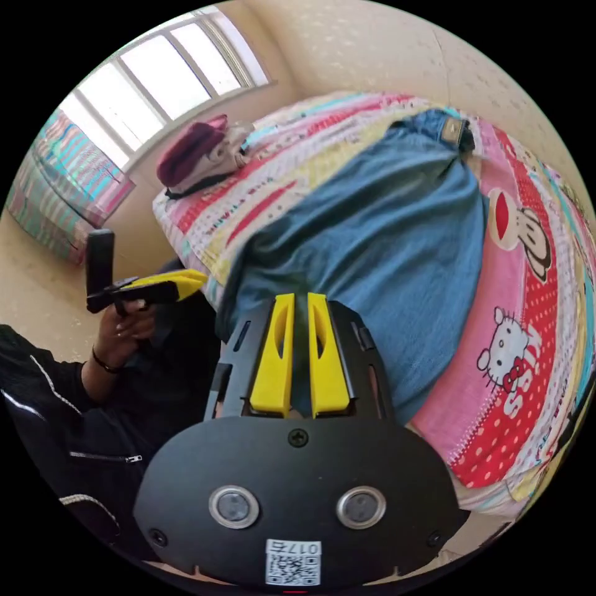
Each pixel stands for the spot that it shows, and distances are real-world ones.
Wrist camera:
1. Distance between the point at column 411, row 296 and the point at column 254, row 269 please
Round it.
20 cm
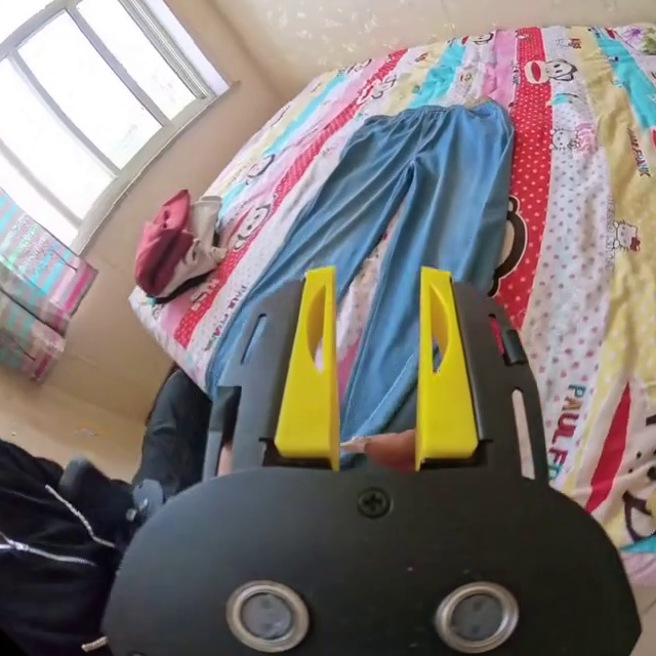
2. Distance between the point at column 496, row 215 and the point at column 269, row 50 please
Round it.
227 cm
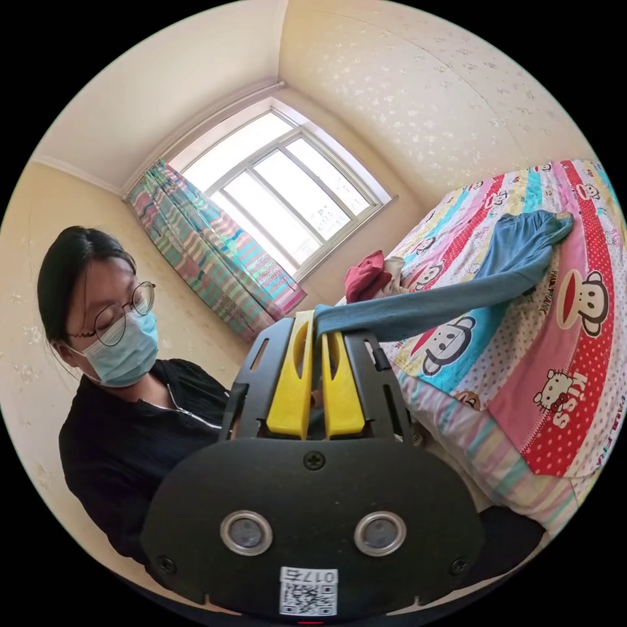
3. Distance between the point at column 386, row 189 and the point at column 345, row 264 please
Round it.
111 cm
